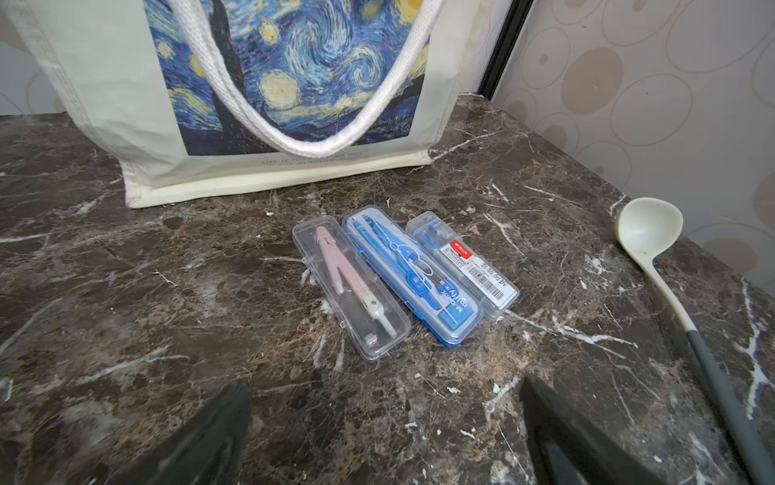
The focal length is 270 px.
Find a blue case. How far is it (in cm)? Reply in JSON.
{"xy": [442, 304], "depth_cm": 23.6}
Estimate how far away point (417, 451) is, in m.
0.178
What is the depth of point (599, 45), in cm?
49.6
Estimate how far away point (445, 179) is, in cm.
38.7
